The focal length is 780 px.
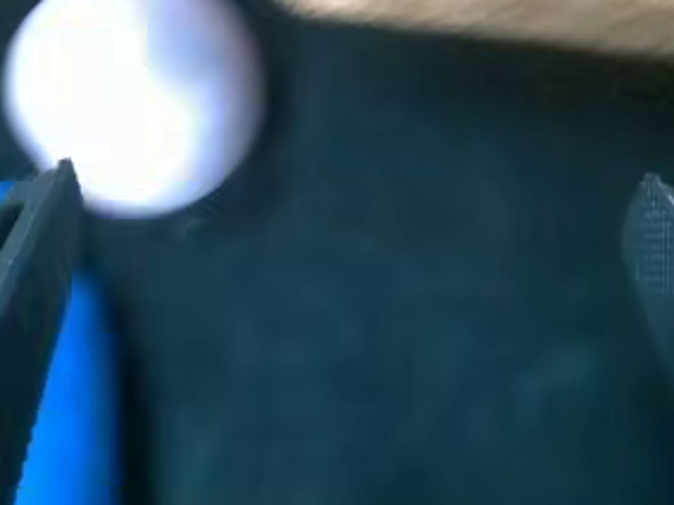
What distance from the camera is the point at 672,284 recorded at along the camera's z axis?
4.63 inches

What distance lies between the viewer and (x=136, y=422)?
25.0cm

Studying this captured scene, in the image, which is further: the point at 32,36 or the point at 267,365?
the point at 267,365

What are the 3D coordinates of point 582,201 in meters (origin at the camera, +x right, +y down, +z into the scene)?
(0.074, -0.016, 0.239)

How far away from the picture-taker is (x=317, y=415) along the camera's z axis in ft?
0.812

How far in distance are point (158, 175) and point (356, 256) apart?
0.067m

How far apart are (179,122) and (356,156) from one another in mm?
59

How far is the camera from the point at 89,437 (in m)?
0.226

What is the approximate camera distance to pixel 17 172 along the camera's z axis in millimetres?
246

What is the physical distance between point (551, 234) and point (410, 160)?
48 millimetres

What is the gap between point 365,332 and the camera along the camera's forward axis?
245mm

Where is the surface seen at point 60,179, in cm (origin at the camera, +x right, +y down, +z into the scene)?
(-4.3, -1.1, 11.8)

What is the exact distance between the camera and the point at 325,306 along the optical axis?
0.804ft

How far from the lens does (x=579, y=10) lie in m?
0.204

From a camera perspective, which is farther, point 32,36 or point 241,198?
point 241,198

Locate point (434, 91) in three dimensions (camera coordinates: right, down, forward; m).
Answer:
(0.030, -0.049, 0.239)

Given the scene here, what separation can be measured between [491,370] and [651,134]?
86 mm

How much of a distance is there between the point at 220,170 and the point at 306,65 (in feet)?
0.153

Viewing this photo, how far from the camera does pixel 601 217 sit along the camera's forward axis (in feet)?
0.785

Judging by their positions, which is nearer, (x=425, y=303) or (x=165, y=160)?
(x=165, y=160)

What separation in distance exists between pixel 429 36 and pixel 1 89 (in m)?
0.138
